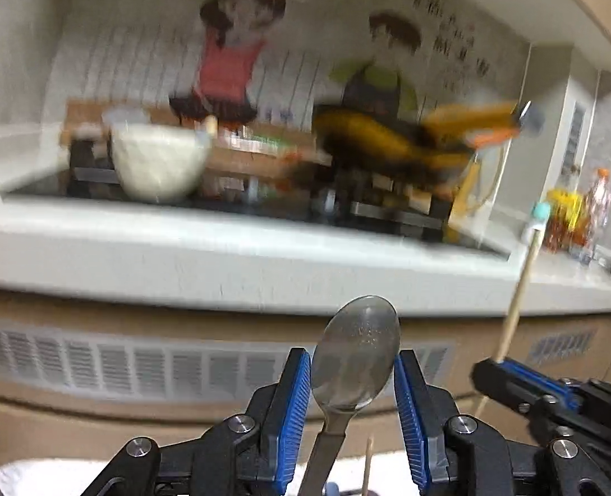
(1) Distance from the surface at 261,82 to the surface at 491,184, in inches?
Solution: Best guess: 29.4 inches.
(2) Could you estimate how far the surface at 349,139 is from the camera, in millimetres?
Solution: Approximately 506 millimetres.
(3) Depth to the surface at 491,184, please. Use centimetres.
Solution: It's about 96.1 centimetres away.
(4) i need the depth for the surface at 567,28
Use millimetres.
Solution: Around 651 millimetres.
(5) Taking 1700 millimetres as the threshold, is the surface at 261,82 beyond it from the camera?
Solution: no
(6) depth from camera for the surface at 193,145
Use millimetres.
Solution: Roughly 320 millimetres from the viewpoint.
